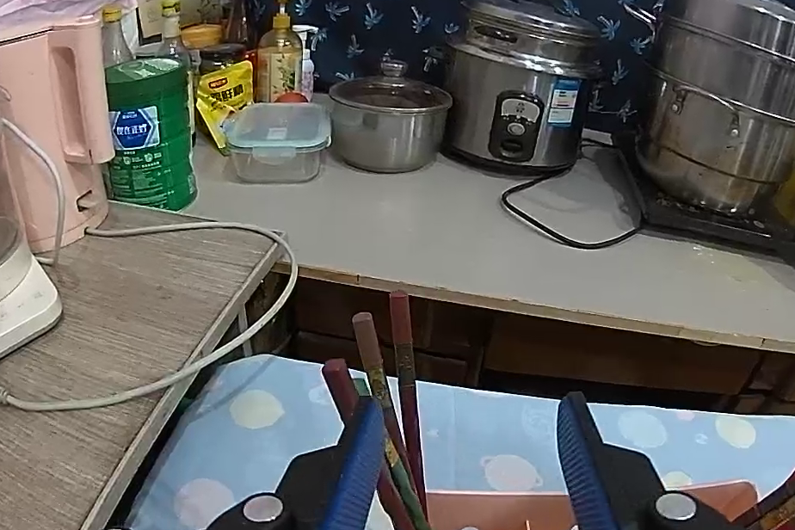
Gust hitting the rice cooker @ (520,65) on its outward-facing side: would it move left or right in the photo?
left
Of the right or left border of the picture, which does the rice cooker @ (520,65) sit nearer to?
right
